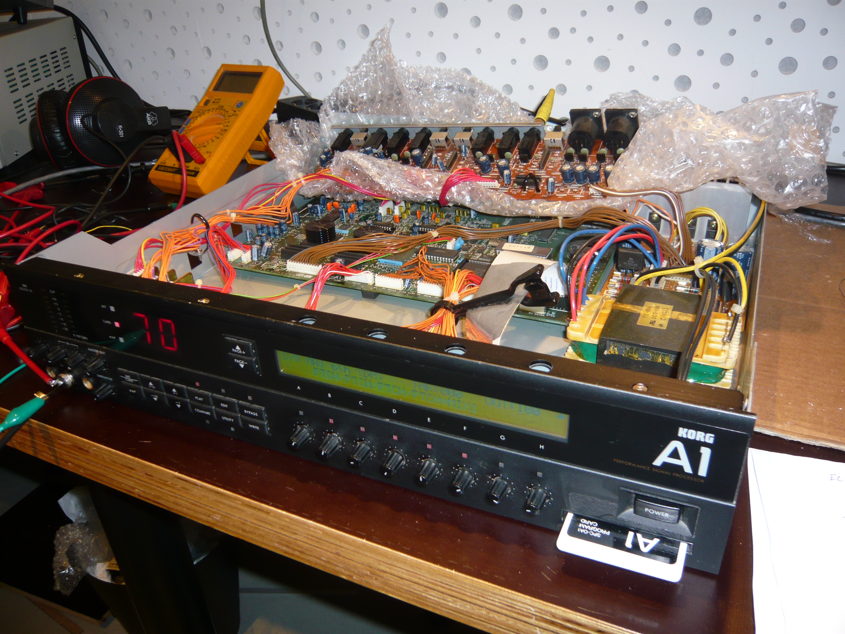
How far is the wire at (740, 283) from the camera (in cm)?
39.8
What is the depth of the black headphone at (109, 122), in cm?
86.2
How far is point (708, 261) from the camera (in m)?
0.422
